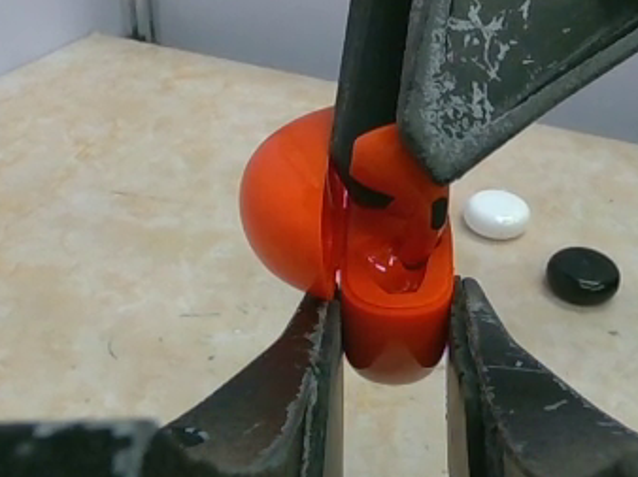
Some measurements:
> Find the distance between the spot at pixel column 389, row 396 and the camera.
Looks like 414 mm.
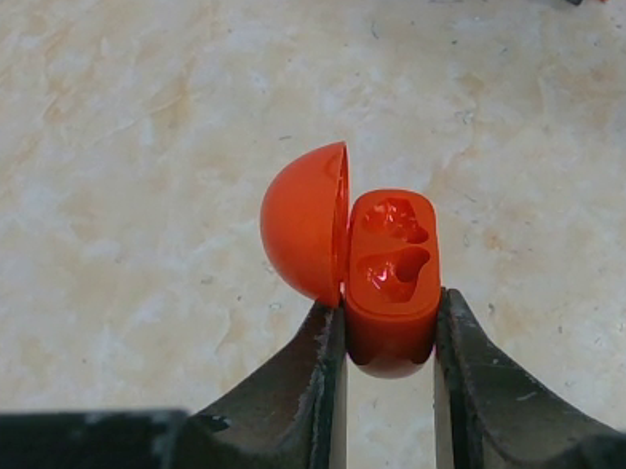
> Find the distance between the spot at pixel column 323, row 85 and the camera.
Looks like 425 mm.
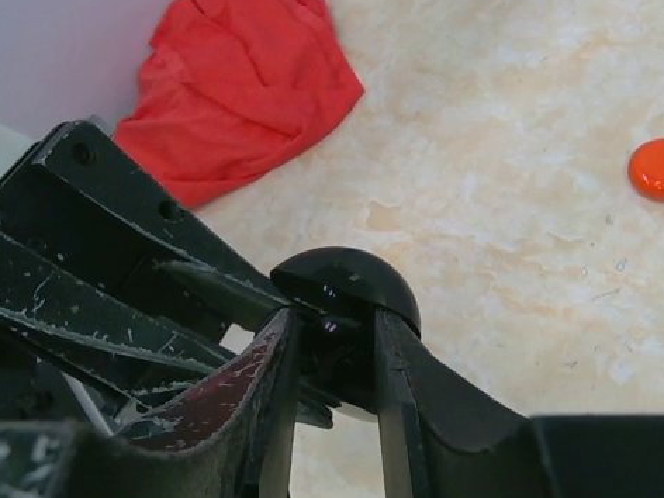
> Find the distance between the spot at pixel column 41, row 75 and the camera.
Looks like 606 mm.
